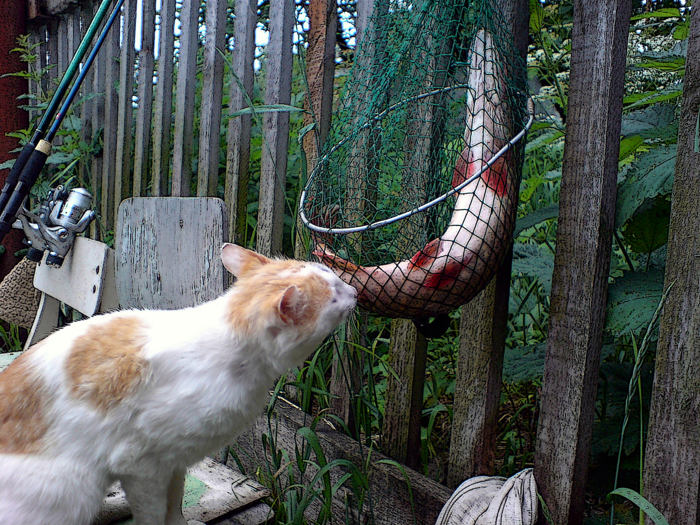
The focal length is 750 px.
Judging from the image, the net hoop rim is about thirty-six centimetres long.
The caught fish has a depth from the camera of one hundred eight centimetres.
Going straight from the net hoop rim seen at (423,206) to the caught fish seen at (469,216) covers seven centimetres.
